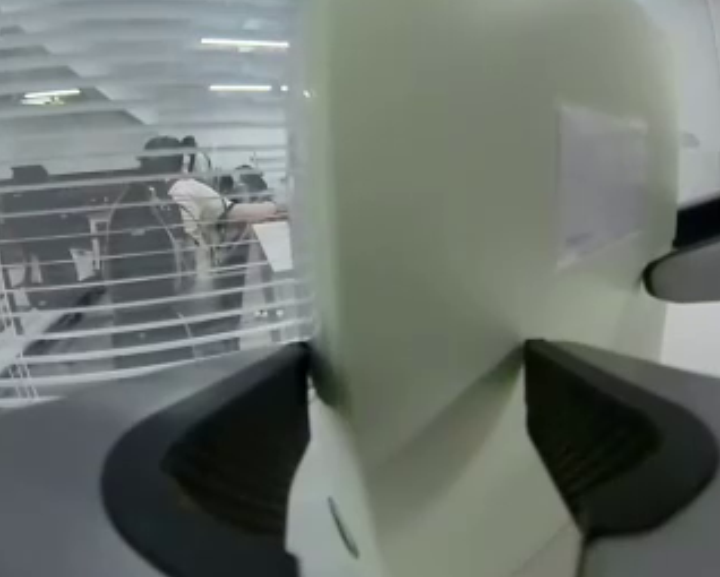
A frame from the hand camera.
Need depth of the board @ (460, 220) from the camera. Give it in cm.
About 7 cm from the camera.
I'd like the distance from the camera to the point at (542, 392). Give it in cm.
8 cm from the camera.
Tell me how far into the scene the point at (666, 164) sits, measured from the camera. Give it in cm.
Roughly 11 cm from the viewpoint.
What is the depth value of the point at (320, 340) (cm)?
It's about 8 cm away.
